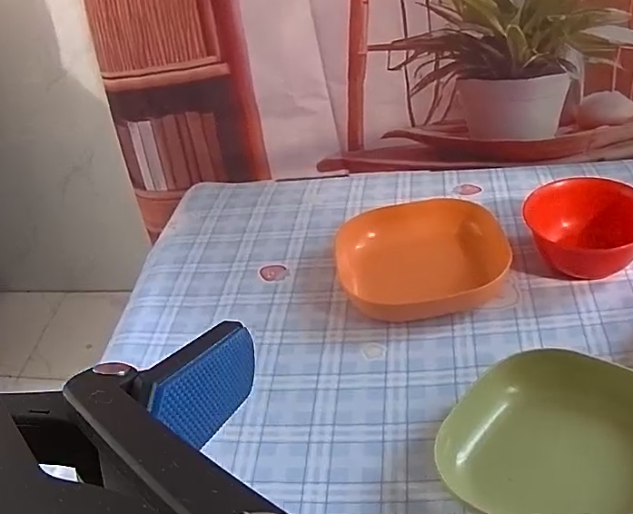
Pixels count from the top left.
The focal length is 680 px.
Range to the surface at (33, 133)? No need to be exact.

1.34 metres.

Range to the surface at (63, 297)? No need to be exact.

1.57 metres.

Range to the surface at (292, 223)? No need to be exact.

0.71 metres.

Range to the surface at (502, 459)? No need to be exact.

0.42 metres.

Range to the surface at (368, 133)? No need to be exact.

0.86 metres.

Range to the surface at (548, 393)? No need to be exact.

0.45 metres.

